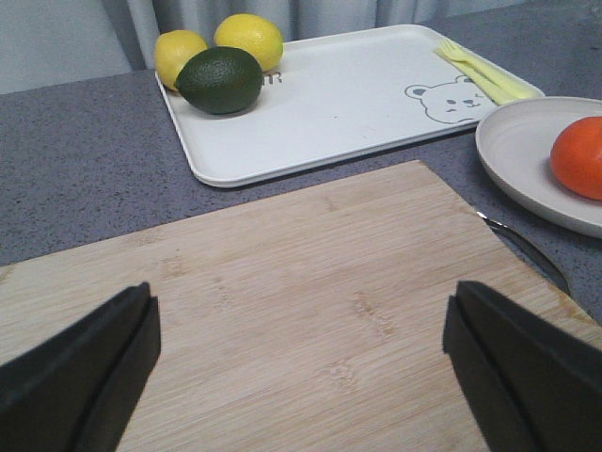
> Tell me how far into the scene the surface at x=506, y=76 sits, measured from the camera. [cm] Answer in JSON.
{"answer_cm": 52.7}
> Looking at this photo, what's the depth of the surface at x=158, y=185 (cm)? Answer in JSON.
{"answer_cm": 38.9}
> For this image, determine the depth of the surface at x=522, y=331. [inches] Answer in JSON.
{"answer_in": 3.3}
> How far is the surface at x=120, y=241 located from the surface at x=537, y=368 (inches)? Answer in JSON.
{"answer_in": 11.4}
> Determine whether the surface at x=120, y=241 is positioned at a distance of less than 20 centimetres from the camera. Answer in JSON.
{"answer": false}
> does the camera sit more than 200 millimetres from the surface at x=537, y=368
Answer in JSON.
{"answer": false}
